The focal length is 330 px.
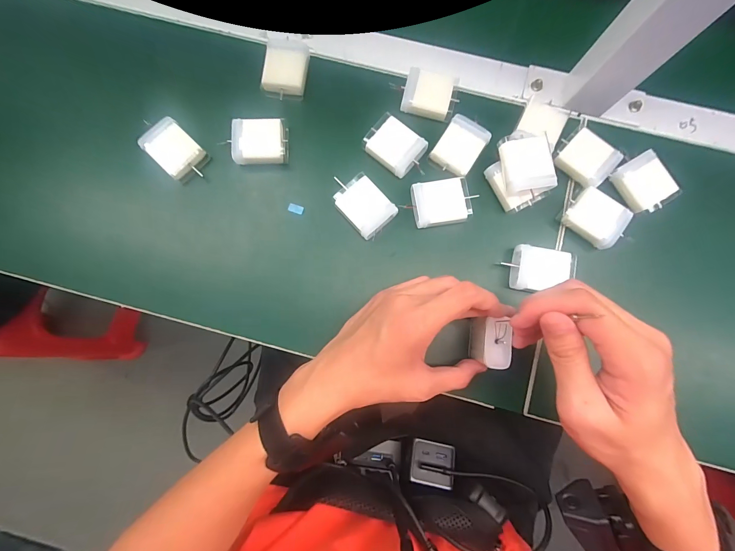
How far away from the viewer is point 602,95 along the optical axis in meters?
0.301

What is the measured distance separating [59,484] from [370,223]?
1.344m

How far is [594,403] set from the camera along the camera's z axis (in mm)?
192

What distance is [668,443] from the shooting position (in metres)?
0.196

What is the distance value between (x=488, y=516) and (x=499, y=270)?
0.252 m

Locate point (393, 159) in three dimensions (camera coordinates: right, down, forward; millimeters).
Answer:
(24, -110, 311)

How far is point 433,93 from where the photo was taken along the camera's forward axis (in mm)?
319

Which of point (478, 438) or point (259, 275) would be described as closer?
point (259, 275)

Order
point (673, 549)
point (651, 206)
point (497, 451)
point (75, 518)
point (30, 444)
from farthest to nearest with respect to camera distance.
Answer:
point (75, 518) → point (30, 444) → point (497, 451) → point (651, 206) → point (673, 549)

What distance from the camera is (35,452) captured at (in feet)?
3.032

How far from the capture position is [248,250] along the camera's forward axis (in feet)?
1.053

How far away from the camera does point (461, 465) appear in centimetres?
42.8

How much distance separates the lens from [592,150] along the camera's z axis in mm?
310

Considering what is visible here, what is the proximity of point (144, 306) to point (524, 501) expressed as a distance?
50.2 centimetres

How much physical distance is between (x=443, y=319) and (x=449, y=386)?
0.072 m

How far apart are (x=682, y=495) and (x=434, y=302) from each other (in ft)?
0.622

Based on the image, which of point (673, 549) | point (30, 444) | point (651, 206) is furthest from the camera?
point (30, 444)

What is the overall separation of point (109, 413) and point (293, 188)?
1.172 meters

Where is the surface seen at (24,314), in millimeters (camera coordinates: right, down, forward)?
(-690, 78, 657)

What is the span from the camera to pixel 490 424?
444mm

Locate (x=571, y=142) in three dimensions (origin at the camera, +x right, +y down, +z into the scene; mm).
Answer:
(196, -128, 314)

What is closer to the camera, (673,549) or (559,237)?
(673,549)

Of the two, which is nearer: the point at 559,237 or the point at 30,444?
the point at 559,237
